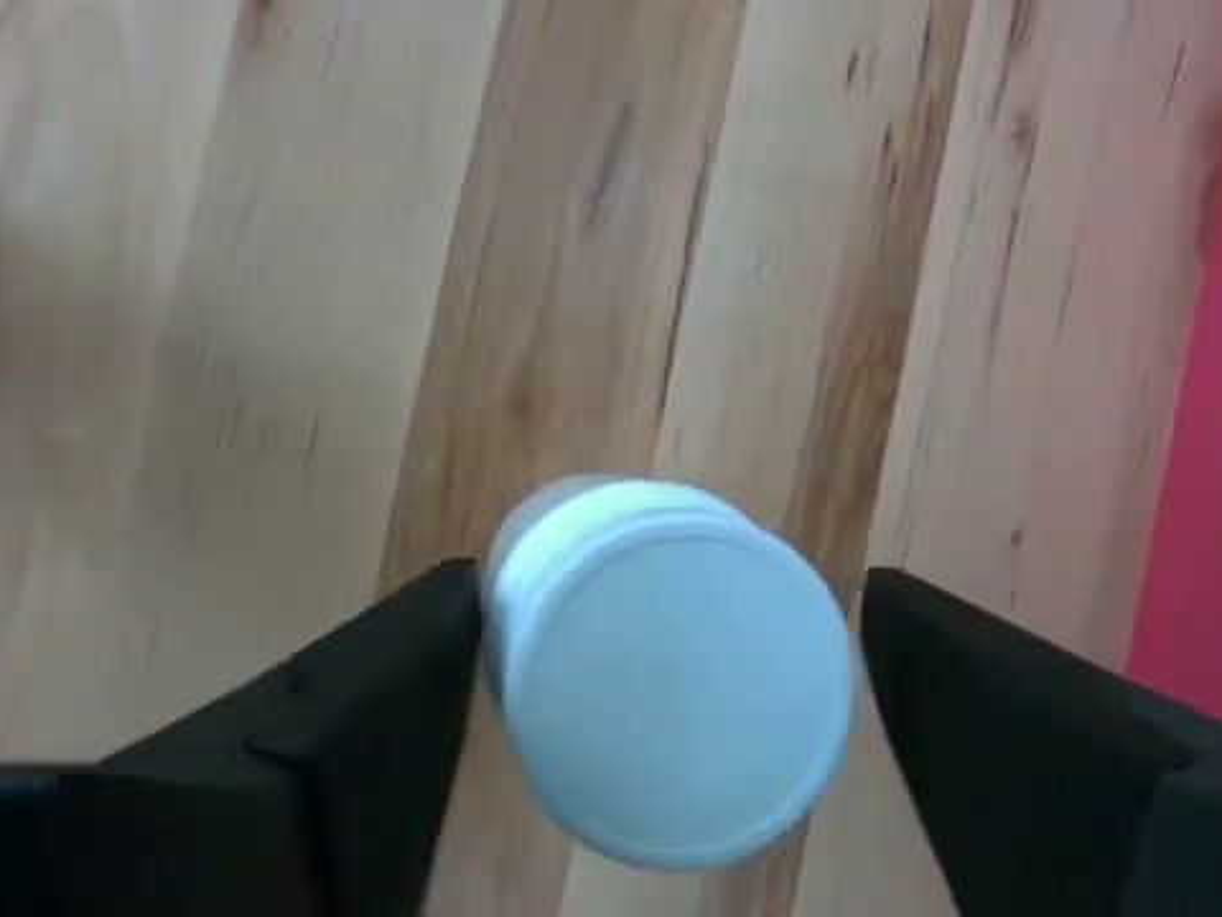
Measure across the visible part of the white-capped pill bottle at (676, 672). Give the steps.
True size ~ 3.6 cm
Endpoints: (490, 672), (849, 672)
Size in the image = 849 - 490 = 359 px
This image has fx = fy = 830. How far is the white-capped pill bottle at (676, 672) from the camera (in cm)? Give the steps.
Depth = focal length * true size / size in the image = 830 * 3.6 / 359 = 8.3 cm
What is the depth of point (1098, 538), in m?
0.164
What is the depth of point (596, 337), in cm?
15.0
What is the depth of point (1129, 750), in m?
0.062
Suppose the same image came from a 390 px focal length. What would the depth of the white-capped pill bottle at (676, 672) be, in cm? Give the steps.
Depth = focal length * true size / size in the image = 390 * 3.6 / 359 = 3.9 cm
